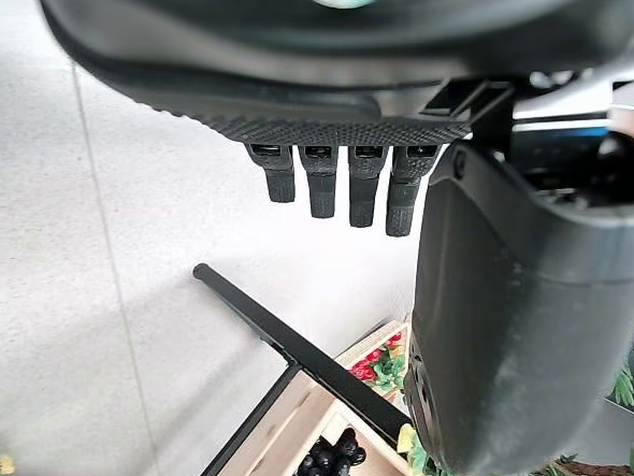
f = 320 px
Operator: Give me the direct distance from pixel x=143, y=326 to pixel x=582, y=273.
(A) 1.844 m
(B) 1.085 m
(C) 0.638 m
(D) 0.375 m
Robot: (C) 0.638 m
Operator: Distance from camera: which is greater, pixel x=143, y=326 or pixel x=582, y=273?
(A) pixel x=582, y=273
(B) pixel x=143, y=326
Robot: (B) pixel x=143, y=326
Operator: Say which is more distant from the camera: pixel x=429, y=400 or pixel x=522, y=434.
(A) pixel x=429, y=400
(B) pixel x=522, y=434
Robot: (A) pixel x=429, y=400
Operator: Next: pixel x=11, y=135 or pixel x=63, y=402, which is closer to the camera?
(A) pixel x=63, y=402
(B) pixel x=11, y=135
Robot: (B) pixel x=11, y=135
Operator: Need depth of pixel x=282, y=241 from the camera.
(A) 0.735 m
(B) 0.353 m
Robot: (A) 0.735 m
Operator: How far does pixel x=429, y=400 sit from pixel x=522, y=434?
(A) 0.044 m
(B) 0.025 m
(C) 0.140 m
(D) 0.079 m
Robot: (B) 0.025 m
